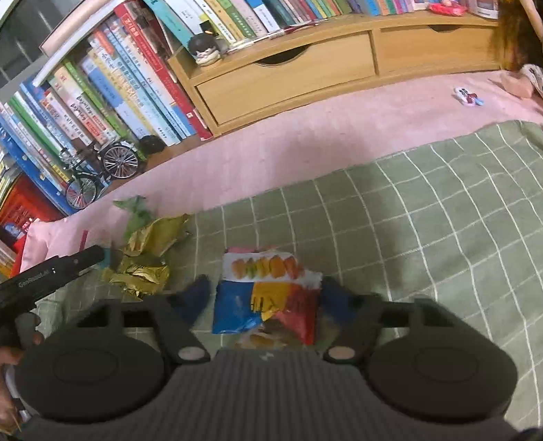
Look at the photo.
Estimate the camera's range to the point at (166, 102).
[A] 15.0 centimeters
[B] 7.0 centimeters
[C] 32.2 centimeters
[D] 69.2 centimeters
C
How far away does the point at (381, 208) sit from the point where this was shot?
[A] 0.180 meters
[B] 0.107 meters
A
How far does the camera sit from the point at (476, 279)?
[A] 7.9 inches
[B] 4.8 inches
B
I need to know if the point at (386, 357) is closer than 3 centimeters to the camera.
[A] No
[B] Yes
A
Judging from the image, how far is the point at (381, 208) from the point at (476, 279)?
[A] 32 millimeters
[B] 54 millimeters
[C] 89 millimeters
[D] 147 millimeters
C
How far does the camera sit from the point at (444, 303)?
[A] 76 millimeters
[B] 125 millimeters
B
